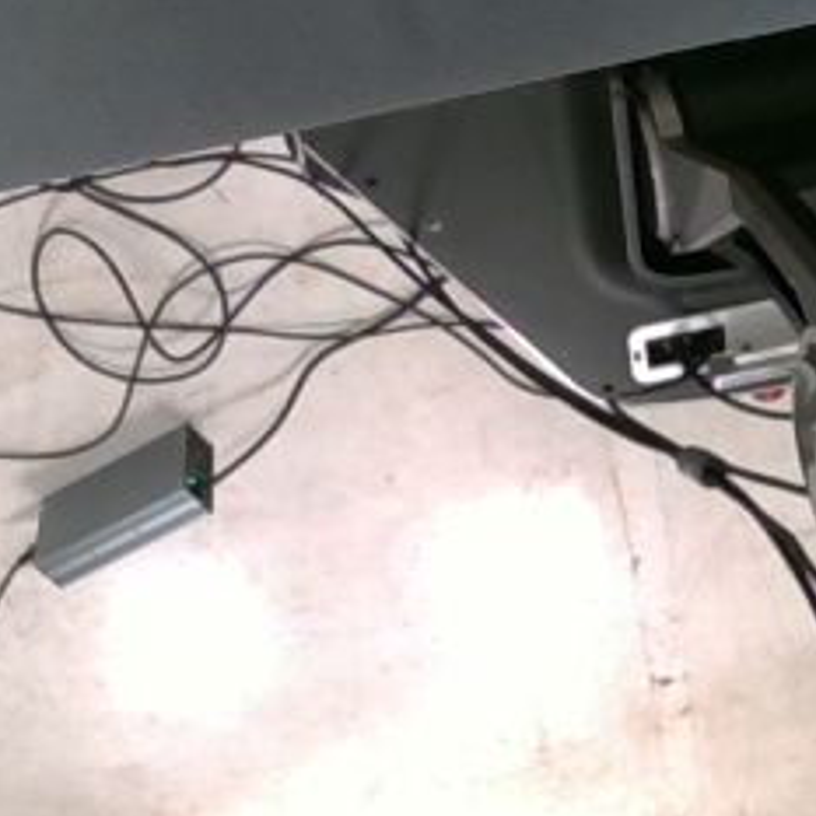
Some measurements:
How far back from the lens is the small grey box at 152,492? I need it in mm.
About 1302 mm

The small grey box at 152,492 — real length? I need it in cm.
About 20.4 cm

